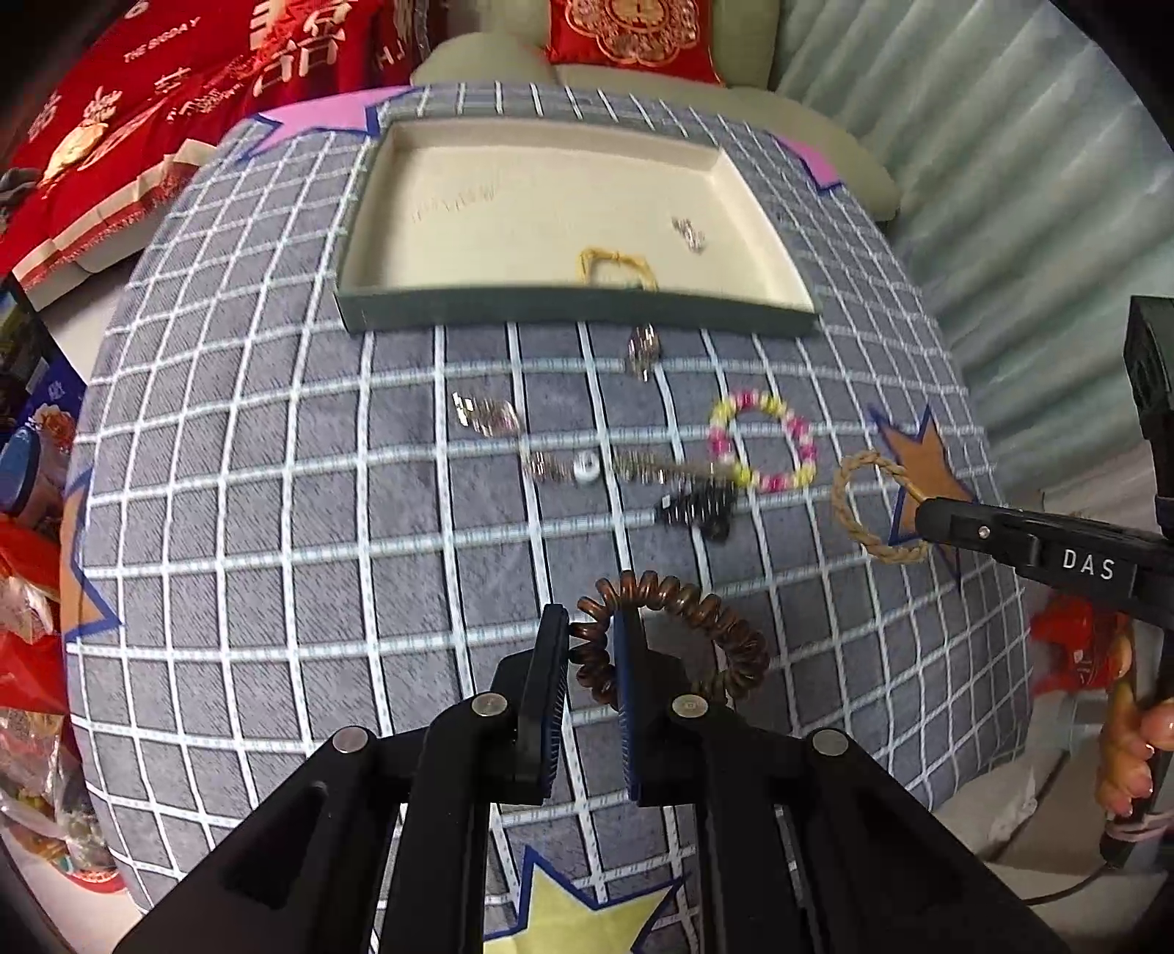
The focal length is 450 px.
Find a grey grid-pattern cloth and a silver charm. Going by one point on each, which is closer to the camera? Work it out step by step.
Grey grid-pattern cloth: pixel (307, 555), depth ≈ 17.7 cm
Silver charm: pixel (495, 419), depth ≈ 21.8 cm
Depths: 17.7 < 21.8
Answer: grey grid-pattern cloth
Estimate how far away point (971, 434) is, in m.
0.333
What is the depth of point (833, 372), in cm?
29.1
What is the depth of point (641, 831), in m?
0.174
